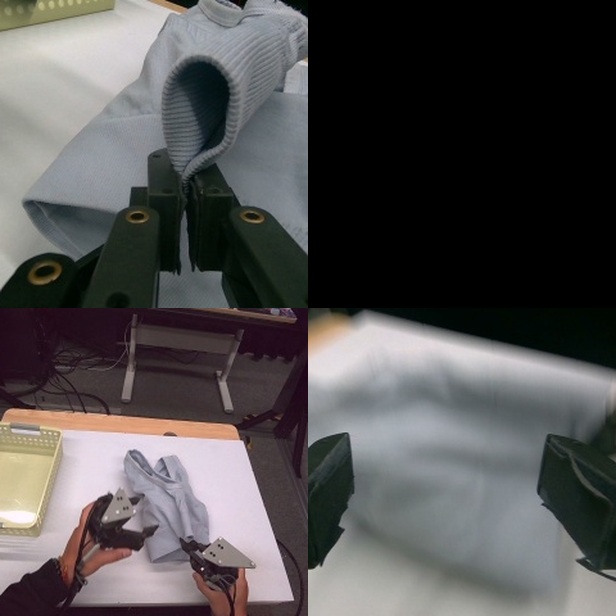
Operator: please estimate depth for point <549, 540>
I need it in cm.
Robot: 23.1 cm.
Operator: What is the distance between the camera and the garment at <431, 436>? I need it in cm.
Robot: 30.1 cm.
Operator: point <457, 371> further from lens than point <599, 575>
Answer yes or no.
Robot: Yes.
